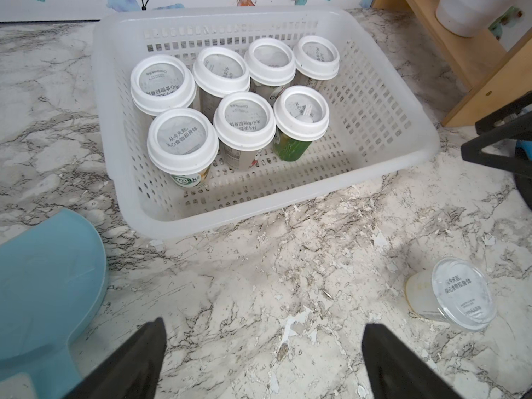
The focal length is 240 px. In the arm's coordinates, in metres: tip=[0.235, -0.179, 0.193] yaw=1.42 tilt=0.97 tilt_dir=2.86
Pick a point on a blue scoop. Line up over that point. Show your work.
Blue scoop: at (12, 277)
Where the gripper would land: (232, 334)
Offset right in the image ≈ -0.225 m
Offset up in the image ≈ 0.050 m
Image right, in the arm's axes = (cos(yaw), sin(yaw)) = (cos(1.42), sin(1.42)) = (0.150, 0.989)
Image up, in the arm's axes = (-sin(yaw), cos(yaw)) = (-0.989, 0.150)
Move = offset right × image right + offset up × image up = -0.225 × (0.150, 0.989) + 0.050 × (-0.989, 0.150) = (-0.083, -0.215) m
Target = tip + move = (0.235, -0.179) + (-0.083, -0.215) = (0.152, -0.394) m
Length of the move = √((-0.083)² + (-0.215)²) = 0.230 m
Lined up already (within 0.02 m)? 0.230 ≥ 0.02, so no
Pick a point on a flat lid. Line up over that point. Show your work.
Flat lid: at (450, 295)
Where the gripper would land: (232, 334)
Offset right in the image ≈ 0.231 m
Offset up in the image ≈ 0.034 m
Image right, in the arm's axes = (cos(yaw), sin(yaw)) = (cos(1.42), sin(1.42)) = (0.150, 0.989)
Image up, in the arm's axes = (-sin(yaw), cos(yaw)) = (-0.989, 0.150)
Move = offset right × image right + offset up × image up = 0.231 × (0.150, 0.989) + 0.034 × (-0.989, 0.150) = (0.001, 0.234) m
Target = tip + move = (0.235, -0.179) + (0.001, 0.234) = (0.236, 0.055) m
Length of the move = √(0.001² + 0.234²) = 0.234 m
Lined up already (within 0.02 m)? 0.234 ≥ 0.02, so no
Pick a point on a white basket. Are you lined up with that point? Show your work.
White basket: at (394, 104)
Where the gripper would land: (232, 334)
Offset right in the image ≈ 0.182 m
Offset up in the image ≈ 0.238 m
Image right, in the arm's axes = (cos(yaw), sin(yaw)) = (cos(1.42), sin(1.42)) = (0.150, 0.989)
Image up, in the arm's axes = (-sin(yaw), cos(yaw)) = (-0.989, 0.150)
Move = offset right × image right + offset up × image up = 0.182 × (0.150, 0.989) + 0.238 × (-0.989, 0.150) = (-0.208, 0.216) m
Target = tip + move = (0.235, -0.179) + (-0.208, 0.216) = (0.027, 0.037) m
Length of the move = √((-0.208)² + 0.216²) = 0.300 m
Lined up (within 0.02 m)? 0.300 ≥ 0.02, so no
